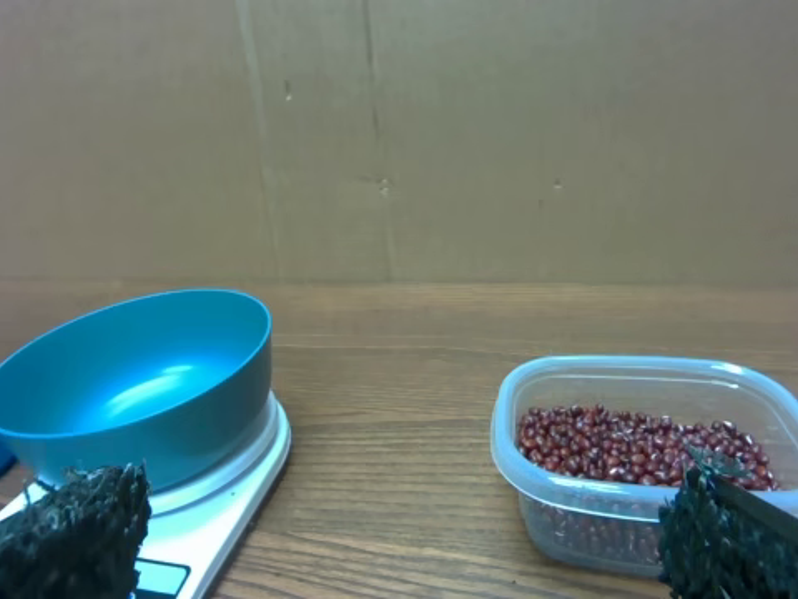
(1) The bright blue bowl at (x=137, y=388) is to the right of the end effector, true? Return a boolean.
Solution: False
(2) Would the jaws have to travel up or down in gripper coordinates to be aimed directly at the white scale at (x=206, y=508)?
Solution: In the end effector's frame, pointing straight at the white scale at (x=206, y=508) requires the gripper to move down.
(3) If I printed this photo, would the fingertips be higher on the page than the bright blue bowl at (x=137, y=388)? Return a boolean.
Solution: False.
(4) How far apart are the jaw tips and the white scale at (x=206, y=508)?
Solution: I estimate 266 millimetres.
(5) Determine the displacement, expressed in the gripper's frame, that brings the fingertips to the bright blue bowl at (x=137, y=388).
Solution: Move the gripper 206 millimetres to the left, 154 millimetres down and 259 millimetres forward.
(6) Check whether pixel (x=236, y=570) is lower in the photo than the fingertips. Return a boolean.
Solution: True.
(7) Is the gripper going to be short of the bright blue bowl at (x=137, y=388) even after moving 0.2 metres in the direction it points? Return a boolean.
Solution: True
